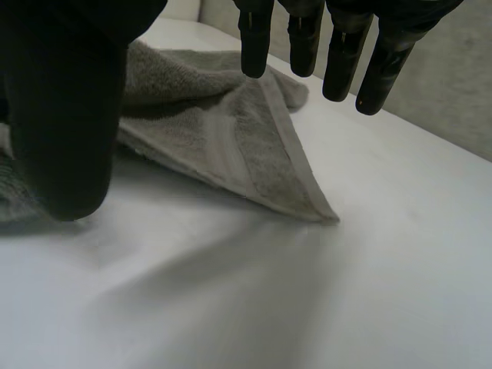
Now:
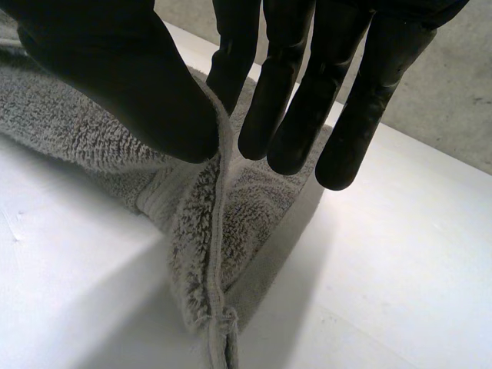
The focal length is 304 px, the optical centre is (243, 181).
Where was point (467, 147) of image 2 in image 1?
out of view
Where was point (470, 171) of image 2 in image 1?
out of view
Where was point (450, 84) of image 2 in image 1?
out of view
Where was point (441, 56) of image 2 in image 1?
out of view
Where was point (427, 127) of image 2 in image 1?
out of view
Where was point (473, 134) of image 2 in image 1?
out of view
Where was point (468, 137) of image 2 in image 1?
out of view
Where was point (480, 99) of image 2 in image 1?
out of view
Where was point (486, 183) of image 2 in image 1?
out of view
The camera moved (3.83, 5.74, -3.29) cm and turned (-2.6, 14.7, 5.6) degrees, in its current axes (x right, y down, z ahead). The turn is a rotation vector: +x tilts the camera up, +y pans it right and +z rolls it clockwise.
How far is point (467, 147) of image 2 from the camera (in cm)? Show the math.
In image 1: out of view, so can't triangulate
Estimated depth ≈ 56.5 cm
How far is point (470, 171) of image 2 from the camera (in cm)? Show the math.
In image 1: out of view, so can't triangulate
Estimated depth ≈ 52.2 cm
